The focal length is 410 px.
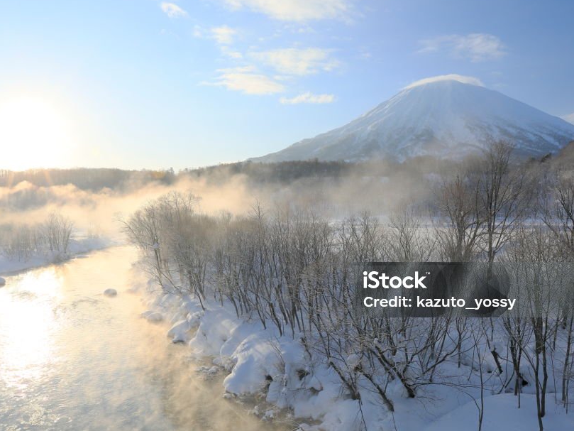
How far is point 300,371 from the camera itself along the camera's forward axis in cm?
1705

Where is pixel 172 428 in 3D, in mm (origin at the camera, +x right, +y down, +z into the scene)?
(-4074, 7532, 14727)

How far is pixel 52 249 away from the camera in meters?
57.9

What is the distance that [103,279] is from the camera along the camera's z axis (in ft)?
134

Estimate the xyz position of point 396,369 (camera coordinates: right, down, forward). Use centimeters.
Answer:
(376, 531, 1444)

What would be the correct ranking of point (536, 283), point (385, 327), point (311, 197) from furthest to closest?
point (311, 197) > point (385, 327) > point (536, 283)

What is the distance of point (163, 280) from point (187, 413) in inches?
746

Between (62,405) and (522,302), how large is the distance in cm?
1696

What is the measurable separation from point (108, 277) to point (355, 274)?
33.5 m

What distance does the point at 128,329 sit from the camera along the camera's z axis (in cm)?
2518

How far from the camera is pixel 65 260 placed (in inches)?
2197

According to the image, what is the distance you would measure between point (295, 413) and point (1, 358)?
15.7 m

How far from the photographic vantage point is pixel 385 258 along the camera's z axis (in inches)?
619

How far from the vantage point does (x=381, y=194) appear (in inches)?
2851

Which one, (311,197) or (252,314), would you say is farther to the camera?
(311,197)

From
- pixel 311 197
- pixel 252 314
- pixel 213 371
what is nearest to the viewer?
pixel 213 371

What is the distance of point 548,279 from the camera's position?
1213 cm

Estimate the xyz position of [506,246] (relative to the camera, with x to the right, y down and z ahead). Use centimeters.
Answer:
(795, 113, 1516)

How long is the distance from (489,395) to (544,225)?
9978 mm

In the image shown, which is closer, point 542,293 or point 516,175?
point 542,293

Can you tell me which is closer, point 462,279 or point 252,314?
point 462,279

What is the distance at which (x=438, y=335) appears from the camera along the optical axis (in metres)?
14.2

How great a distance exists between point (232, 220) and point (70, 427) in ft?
50.2
